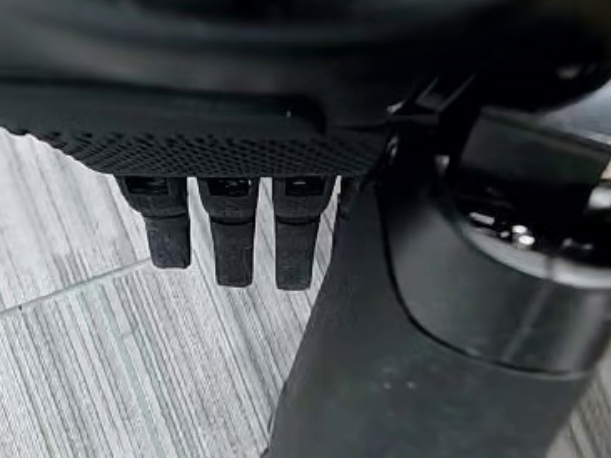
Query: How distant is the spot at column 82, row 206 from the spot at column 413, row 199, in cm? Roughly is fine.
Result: Roughly 67 cm
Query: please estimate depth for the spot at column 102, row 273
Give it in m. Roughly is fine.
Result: Roughly 0.64 m
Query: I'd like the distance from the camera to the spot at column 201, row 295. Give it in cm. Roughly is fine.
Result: Roughly 65 cm
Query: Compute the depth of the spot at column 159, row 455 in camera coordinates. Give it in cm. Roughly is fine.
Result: Roughly 61 cm
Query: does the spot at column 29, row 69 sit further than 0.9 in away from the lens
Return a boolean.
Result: True
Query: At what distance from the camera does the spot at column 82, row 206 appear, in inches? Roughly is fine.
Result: Roughly 26 in
